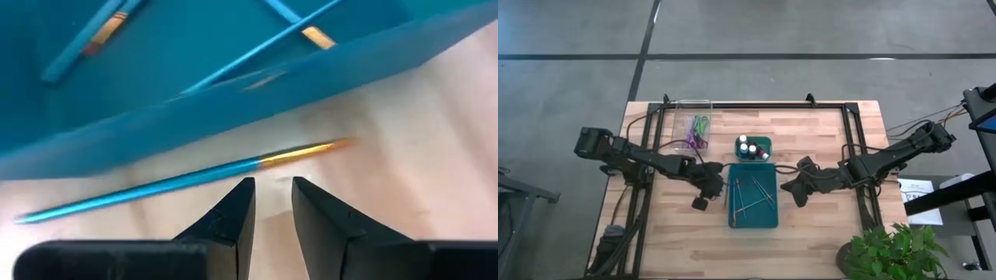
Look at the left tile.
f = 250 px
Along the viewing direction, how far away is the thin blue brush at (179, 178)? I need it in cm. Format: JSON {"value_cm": 14.3}
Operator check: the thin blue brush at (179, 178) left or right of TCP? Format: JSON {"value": "left"}
